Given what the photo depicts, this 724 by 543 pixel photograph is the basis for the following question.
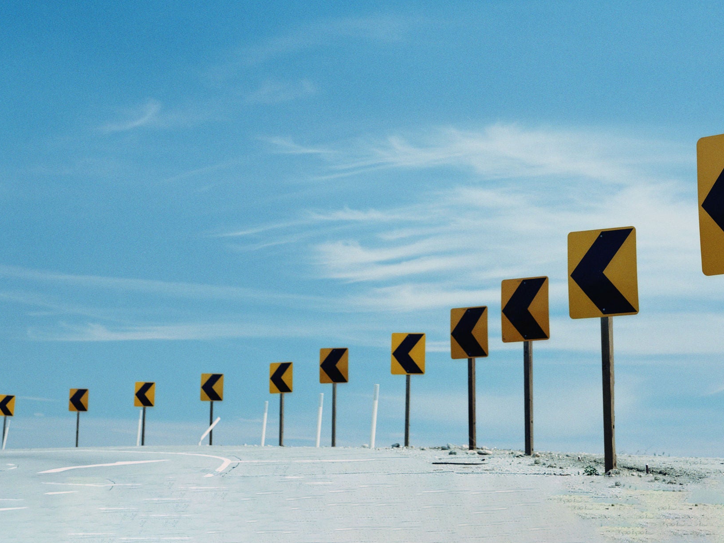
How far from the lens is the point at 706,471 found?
1225 centimetres

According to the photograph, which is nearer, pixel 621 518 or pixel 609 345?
pixel 621 518

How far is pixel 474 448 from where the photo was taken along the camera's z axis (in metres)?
17.7

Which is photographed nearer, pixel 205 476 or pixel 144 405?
pixel 205 476

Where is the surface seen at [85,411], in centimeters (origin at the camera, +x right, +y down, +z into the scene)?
(-1118, 566, 3228)

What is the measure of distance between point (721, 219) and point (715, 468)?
7350mm

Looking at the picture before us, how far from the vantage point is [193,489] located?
1020 cm

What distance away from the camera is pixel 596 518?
807 centimetres

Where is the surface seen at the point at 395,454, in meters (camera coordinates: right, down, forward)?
(0.66, 3.63, 15.84)

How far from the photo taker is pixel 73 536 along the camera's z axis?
25.2 ft

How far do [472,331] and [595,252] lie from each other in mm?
6388

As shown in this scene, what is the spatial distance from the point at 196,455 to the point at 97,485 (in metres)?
5.77

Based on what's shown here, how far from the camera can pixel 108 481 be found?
11.5m

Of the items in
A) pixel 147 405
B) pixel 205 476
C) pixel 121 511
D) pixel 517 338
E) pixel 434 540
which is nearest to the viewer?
pixel 434 540

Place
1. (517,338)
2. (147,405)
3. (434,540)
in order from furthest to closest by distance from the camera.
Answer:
(147,405)
(517,338)
(434,540)

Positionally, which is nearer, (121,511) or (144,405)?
(121,511)

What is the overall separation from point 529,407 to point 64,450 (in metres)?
13.1

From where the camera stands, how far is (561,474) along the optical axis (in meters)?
11.4

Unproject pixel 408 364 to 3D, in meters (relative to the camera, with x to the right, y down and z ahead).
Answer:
(1.25, 2.48, 21.23)

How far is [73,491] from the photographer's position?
1053cm

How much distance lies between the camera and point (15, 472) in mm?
13415

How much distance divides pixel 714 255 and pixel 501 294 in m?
8.85

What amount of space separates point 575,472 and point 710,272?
546cm
